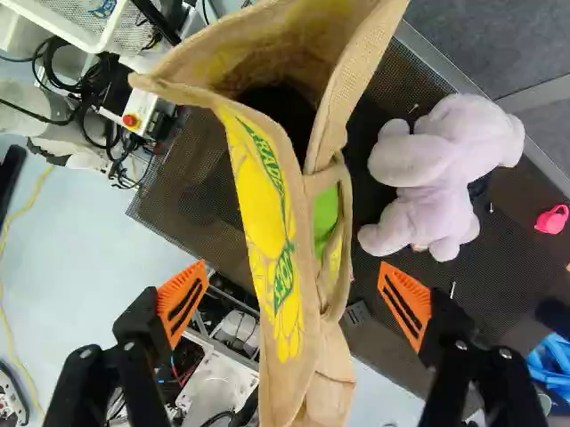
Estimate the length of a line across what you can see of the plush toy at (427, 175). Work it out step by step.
Actual size ≈ 17.2 cm
Edges: (374, 146), (469, 198)
Size in the image = √((469 − 374)² + (198 − 146)²) = 108 px
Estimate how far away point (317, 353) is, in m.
0.22
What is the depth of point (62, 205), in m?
1.12
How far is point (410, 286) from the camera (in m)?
0.14
